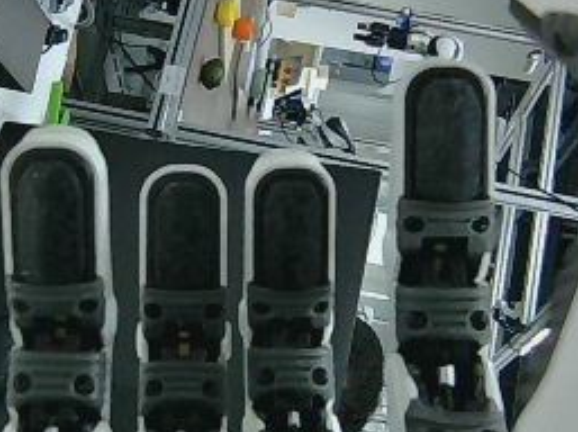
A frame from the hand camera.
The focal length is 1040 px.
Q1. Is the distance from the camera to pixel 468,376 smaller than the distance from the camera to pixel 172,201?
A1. Yes.

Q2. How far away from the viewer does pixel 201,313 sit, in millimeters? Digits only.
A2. 215

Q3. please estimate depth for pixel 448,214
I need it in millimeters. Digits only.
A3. 189

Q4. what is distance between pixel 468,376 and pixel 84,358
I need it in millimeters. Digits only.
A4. 69

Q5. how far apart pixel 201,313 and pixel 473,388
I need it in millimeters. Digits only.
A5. 59

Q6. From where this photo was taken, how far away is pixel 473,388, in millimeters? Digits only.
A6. 185

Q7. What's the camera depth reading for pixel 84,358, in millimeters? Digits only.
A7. 188

